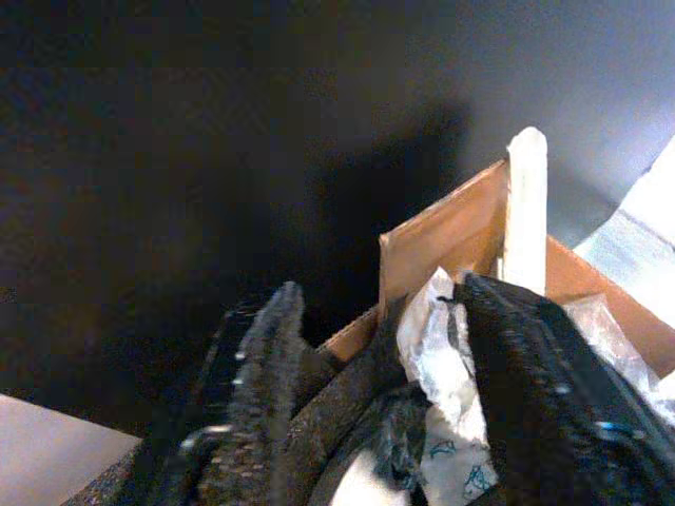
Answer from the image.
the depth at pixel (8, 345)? About 19.2 cm
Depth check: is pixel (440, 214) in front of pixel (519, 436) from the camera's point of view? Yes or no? No
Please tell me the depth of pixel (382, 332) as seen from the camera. About 32.4 cm
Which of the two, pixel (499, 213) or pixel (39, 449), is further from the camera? Pixel (499, 213)
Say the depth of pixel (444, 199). About 27.4 cm
